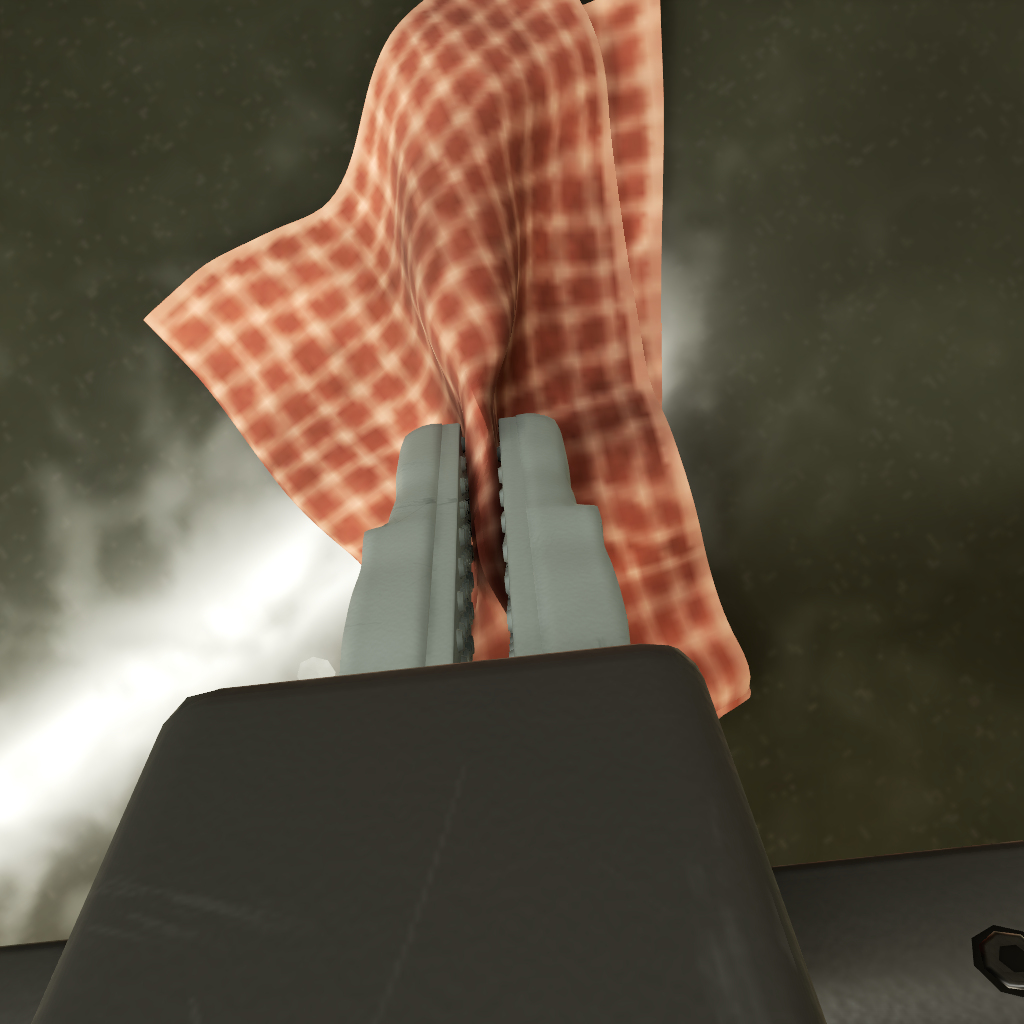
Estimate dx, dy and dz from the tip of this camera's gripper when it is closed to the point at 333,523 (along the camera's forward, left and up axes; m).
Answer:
(0.014, 0.032, -0.013)

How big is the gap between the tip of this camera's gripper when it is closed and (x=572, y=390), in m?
0.030

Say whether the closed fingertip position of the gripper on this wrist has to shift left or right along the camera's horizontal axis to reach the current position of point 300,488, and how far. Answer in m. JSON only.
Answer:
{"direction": "left", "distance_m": 0.039}

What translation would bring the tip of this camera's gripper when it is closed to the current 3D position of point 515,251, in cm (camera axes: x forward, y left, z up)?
(0.3, -0.6, 4.1)

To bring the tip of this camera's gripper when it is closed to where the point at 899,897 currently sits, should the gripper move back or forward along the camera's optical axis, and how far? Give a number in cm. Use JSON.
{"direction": "back", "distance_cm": 11.0}

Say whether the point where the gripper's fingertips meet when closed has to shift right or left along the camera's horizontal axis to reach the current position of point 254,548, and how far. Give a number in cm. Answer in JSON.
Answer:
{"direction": "left", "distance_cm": 5.2}

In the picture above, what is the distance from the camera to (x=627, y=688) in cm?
4.7

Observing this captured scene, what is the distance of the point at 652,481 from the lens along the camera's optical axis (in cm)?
17.5

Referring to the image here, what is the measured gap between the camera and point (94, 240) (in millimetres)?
198

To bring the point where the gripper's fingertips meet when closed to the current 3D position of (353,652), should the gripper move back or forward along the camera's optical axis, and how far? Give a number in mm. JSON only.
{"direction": "back", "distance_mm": 63}

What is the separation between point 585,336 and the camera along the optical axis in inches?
7.40

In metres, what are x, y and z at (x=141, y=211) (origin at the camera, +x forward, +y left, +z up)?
(0.198, 0.084, 0.068)

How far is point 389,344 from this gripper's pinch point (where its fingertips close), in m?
0.039

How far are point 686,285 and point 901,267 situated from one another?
4.8cm

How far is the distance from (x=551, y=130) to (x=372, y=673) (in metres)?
0.161

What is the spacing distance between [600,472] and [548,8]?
102 millimetres

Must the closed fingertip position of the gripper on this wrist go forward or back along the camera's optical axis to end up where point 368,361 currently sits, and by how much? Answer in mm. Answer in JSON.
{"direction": "forward", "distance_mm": 22}

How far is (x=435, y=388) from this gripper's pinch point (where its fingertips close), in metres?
0.022

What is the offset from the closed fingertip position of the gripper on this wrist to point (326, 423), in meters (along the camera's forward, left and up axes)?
(0.020, 0.034, 0.009)

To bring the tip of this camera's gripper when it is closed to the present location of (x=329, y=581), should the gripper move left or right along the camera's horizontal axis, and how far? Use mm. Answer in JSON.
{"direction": "left", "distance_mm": 35}
